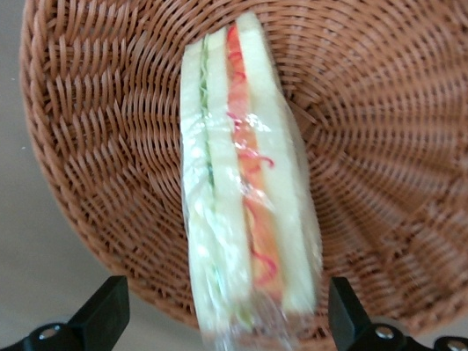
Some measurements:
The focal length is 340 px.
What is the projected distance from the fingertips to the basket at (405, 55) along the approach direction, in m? 0.046
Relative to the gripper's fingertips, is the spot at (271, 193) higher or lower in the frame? higher
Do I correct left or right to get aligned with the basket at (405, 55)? right
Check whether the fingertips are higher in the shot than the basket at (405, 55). no
